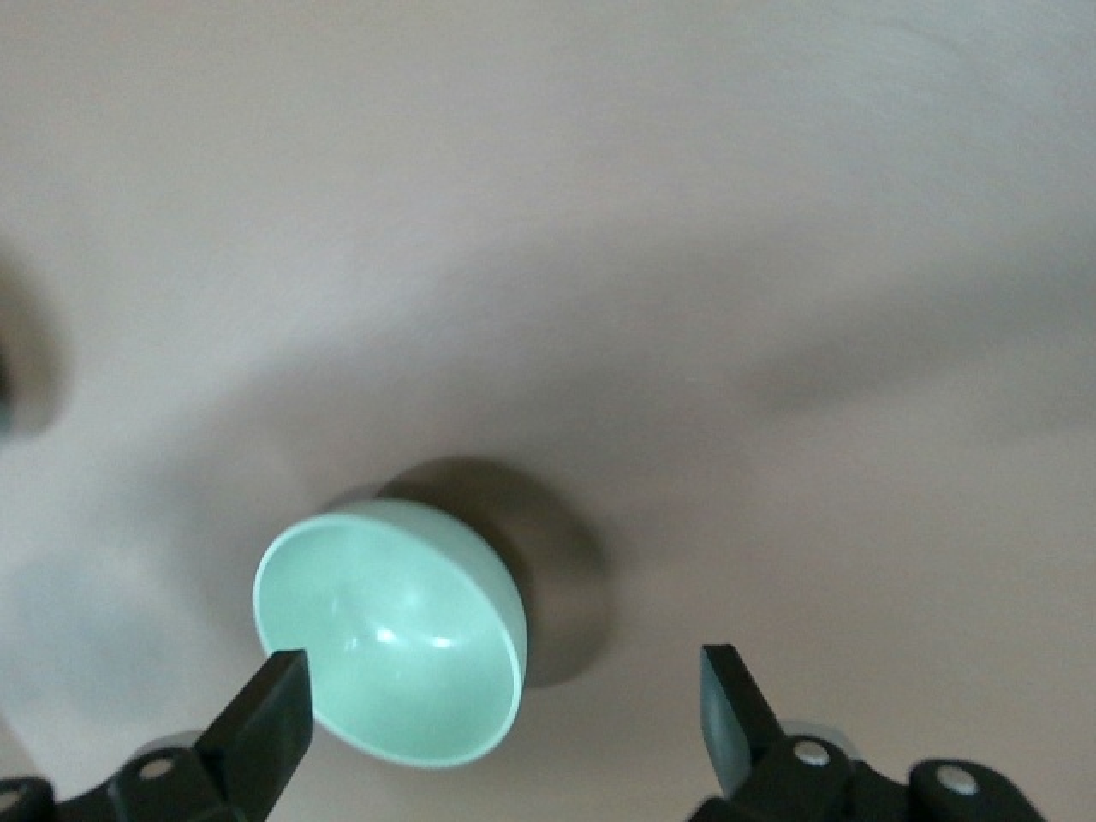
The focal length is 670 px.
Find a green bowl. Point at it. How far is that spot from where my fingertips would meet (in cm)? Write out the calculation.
Where the fingertips would meet: at (508, 655), depth ≈ 16.4 cm
Green bowl: at (401, 607), depth ≈ 33.3 cm
Forward = object depth - fingertip depth = 33.3 - 16.4 = 16.9 cm
Right of the fingertips ≈ -6.5 cm
Down from the fingertips ≈ 3.8 cm
Straight-line distance = sqrt(forward^2 + right^2 + down^2) = sqrt(16.9^2 + (-6.5)^2 + 3.8^2) = 18.5 cm
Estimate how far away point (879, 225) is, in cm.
22.6
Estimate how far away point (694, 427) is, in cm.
27.2
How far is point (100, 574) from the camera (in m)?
0.434
